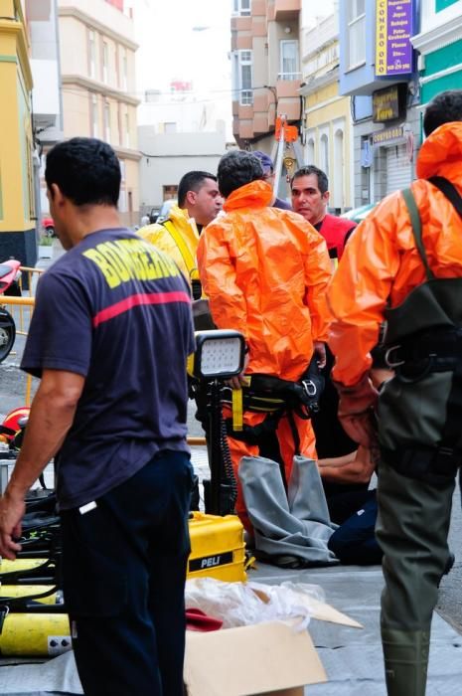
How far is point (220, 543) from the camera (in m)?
8.118
